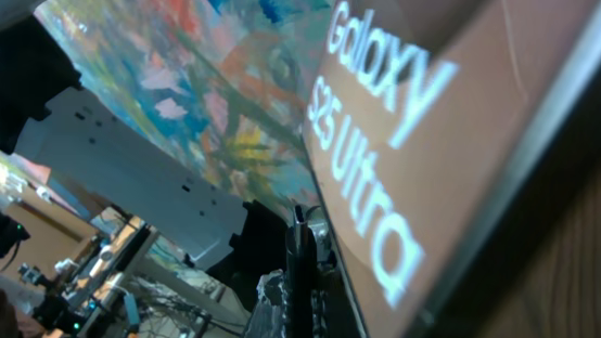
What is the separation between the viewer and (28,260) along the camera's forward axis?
10.678 feet

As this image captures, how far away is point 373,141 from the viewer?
0.055m

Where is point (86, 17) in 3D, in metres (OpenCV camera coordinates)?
(-0.663, -0.469, 1.063)

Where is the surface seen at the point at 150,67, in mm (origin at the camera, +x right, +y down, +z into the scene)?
(-486, -328, 1122)

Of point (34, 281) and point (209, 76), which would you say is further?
point (34, 281)

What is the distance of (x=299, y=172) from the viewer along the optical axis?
1245 mm

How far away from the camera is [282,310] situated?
7.6 centimetres

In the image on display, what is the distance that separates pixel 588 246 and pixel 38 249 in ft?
13.738

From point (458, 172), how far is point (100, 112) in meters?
0.325

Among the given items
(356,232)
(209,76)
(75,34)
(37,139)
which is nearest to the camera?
(356,232)

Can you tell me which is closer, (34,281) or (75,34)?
(75,34)

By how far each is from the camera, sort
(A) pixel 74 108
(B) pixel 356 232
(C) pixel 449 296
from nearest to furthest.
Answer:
(C) pixel 449 296, (B) pixel 356 232, (A) pixel 74 108

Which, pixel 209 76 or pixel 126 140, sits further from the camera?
pixel 209 76

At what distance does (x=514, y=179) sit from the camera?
0.030 meters

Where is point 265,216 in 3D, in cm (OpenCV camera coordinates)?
(-3.6, 4.8, 36.1)

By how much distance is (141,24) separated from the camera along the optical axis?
0.992 m

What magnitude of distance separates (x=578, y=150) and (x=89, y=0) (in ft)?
4.146

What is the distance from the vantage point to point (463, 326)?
0.035 m

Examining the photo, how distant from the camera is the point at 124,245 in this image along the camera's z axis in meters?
1.416

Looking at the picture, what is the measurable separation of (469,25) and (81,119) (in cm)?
31.9

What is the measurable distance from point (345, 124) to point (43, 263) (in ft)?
13.759

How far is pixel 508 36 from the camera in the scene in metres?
0.032

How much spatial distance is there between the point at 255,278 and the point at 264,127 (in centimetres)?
83.0
